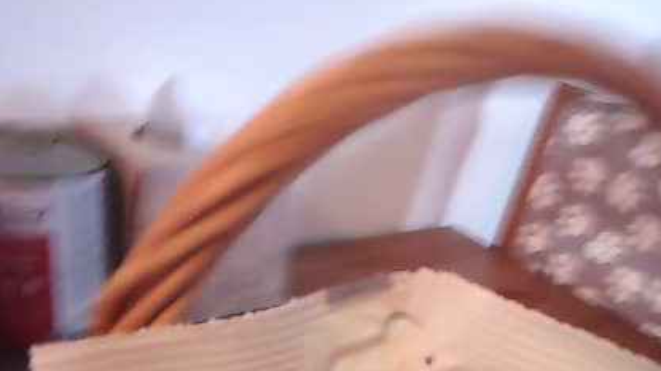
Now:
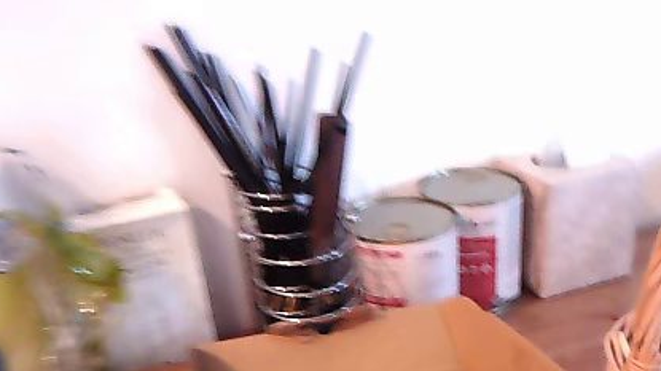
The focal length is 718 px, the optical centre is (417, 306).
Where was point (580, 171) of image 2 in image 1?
[197, 154]
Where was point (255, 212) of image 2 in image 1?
out of view
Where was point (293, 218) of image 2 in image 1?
out of view
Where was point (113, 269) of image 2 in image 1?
out of view
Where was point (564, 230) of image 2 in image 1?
hidden
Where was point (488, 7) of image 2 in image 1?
out of view
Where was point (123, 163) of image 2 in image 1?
out of view
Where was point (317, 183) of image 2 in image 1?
out of view
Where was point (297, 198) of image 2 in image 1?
out of view
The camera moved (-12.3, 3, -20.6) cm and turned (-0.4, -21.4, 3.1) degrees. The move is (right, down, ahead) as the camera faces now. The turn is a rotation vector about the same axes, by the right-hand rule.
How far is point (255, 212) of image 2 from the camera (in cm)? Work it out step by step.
Same point in image 1: out of view, so can't triangulate
Depth by eye ≈ 59.8 cm
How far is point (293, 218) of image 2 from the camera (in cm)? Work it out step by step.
Same point in image 1: out of view, so can't triangulate
Depth by eye ≈ 59.7 cm
